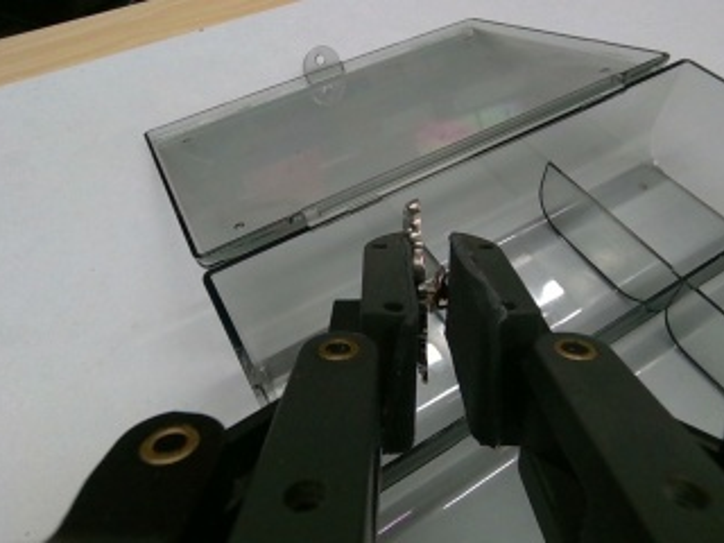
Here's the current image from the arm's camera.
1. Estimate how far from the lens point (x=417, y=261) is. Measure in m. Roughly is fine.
0.10
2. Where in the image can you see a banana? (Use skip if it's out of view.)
skip
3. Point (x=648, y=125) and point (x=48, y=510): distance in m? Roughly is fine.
0.25
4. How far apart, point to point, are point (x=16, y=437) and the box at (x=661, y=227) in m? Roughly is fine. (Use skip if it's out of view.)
0.23
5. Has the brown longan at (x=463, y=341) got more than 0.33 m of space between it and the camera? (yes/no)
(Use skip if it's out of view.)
skip
